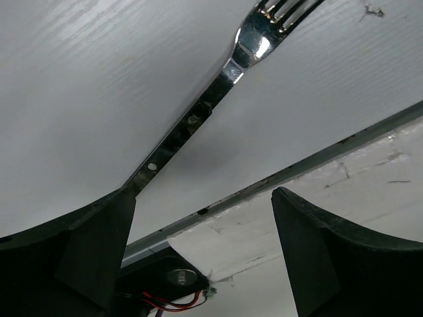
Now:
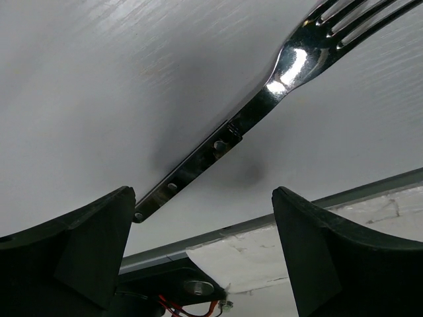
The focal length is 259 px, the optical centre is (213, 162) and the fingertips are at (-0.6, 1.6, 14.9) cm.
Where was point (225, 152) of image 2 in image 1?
[198, 127]
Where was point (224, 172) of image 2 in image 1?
[197, 149]
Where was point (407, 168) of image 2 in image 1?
[348, 133]
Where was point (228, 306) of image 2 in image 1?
[212, 292]
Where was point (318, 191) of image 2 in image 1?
[281, 162]
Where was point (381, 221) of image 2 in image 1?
[336, 184]
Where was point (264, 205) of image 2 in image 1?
[236, 180]
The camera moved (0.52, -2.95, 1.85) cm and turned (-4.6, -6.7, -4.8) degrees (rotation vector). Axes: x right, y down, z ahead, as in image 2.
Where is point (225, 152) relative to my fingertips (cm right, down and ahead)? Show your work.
Same point in image 1: (198, 127)
Lens distortion: small
Without the rotation = (198, 127) rotated by (4.6, 6.7, 4.8) degrees = (232, 106)
Shift in y = 106 - 152 = -46 px
Pixels from centre = 106 - 162 = -56 px
Depth = (focal length * move down - pixels from centre * move ahead) / shift = (259 * (-2.95) - (-56) * 1.85) / (-46) = (-764.05 - (-103.6)) / (-46) = -660.45 / (-46) = 14.4 cm
Right of the camera = (x - centre x) * depth / focal length = (225 - 213) * 14.4 / 259 = 0.7 cm
Down from the camera = (y - centre y) * depth / focal length = (152 - 162) * 14.4 / 259 = -0.6 cm
From the fingertips = (right, down, depth) - fingertips = (0.7, -0.6, 14.4) - (-0.6, 1.6, 14.9) = (1.3, -2.2, -0.5) cm
If I closed now, would that point be between the fingertips? no
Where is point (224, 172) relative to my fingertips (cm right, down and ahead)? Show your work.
Same point in image 1: (197, 149)
Lens distortion: small
Without the rotation = (197, 149) rotated by (4.6, 6.7, 4.8) degrees = (229, 128)
Shift in y = 128 - 172 = -44 px
Pixels from centre = 128 - 162 = -34 px
Depth = (focal length * move down - pixels from centre * move ahead) / shift = (259 * (-2.95) - (-34) * 1.85) / (-44) = (-764.05 - (-62.9)) / (-44) = -701.15 / (-44) = 15.9 cm
Right of the camera = (x - centre x) * depth / focal length = (224 - 213) * 15.9 / 259 = 0.7 cm
Down from the camera = (y - centre y) * depth / focal length = (172 - 162) * 15.9 / 259 = 0.6 cm
From the fingertips = (right, down, depth) - fingertips = (0.7, 0.6, 15.9) - (-0.6, 1.6, 14.9) = (1.3, -1.0, 1.0) cm
If I closed now, would that point be between the fingertips? maybe
